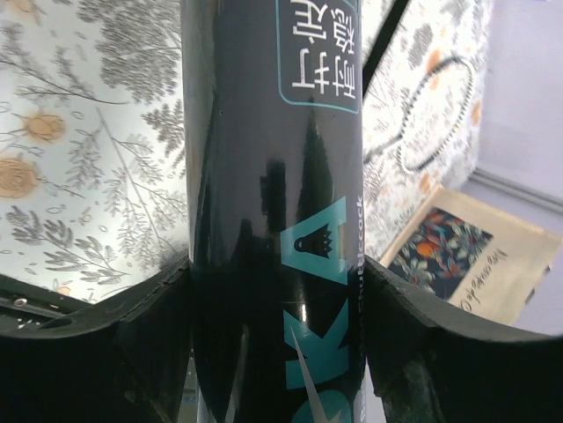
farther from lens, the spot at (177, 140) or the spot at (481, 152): The spot at (481, 152).
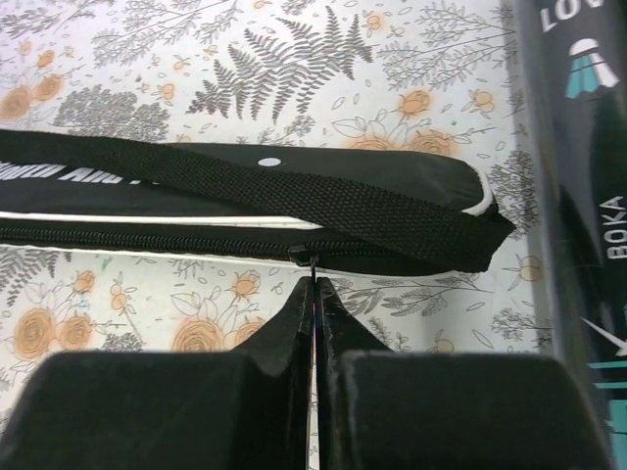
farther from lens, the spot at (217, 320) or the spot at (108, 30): The spot at (108, 30).
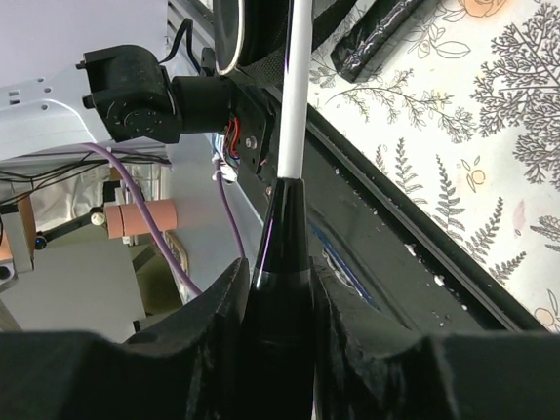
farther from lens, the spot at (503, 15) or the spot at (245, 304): The spot at (503, 15).
